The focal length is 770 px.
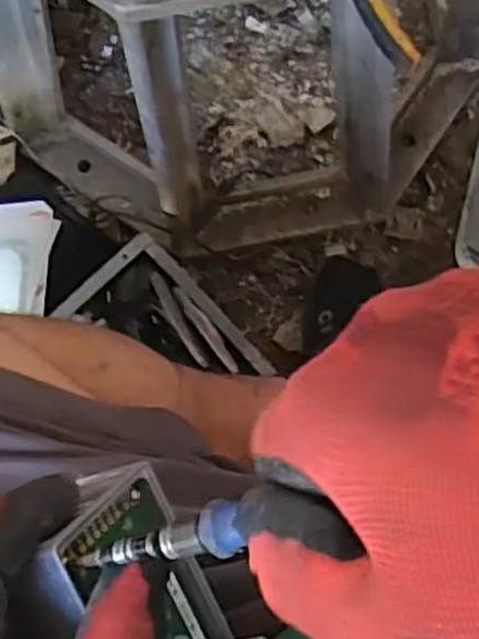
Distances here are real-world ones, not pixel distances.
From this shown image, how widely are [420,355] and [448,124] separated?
0.693 meters

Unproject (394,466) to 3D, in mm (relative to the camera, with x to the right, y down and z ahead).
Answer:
(32, 30, 156)

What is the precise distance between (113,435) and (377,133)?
0.357 m

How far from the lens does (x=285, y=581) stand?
17.8 centimetres

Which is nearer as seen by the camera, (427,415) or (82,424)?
(427,415)

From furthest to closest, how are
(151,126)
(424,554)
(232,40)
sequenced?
1. (232,40)
2. (151,126)
3. (424,554)

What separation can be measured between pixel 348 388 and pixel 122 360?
1.116 ft

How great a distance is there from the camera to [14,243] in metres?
0.682

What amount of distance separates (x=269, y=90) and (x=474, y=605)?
0.758 metres

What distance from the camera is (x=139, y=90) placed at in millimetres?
531

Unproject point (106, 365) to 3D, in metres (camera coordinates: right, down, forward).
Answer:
(-0.084, 0.029, 0.487)

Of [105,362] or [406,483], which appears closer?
[406,483]

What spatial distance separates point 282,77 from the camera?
847 millimetres

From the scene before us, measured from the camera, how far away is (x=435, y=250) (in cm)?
81.5

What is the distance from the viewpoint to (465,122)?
820 mm

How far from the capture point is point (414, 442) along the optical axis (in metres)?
0.157

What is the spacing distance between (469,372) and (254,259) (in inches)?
25.86

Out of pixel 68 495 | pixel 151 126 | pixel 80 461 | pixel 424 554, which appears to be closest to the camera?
pixel 424 554

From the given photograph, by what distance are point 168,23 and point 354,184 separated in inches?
11.26

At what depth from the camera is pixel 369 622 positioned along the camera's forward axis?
15.5 centimetres

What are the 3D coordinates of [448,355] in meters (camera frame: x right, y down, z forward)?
(0.045, 0.008, 0.167)

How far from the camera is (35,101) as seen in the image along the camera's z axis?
0.737m
